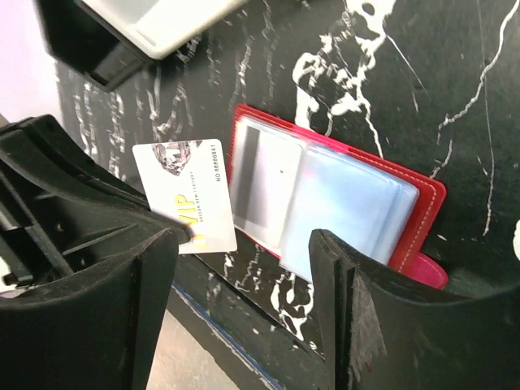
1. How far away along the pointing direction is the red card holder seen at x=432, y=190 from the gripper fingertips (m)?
0.021 m
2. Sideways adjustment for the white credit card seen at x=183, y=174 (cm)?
left: 3.9 cm
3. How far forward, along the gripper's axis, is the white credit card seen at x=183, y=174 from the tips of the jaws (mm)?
56 mm
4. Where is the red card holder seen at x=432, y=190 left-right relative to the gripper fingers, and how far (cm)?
right: 9.5 cm
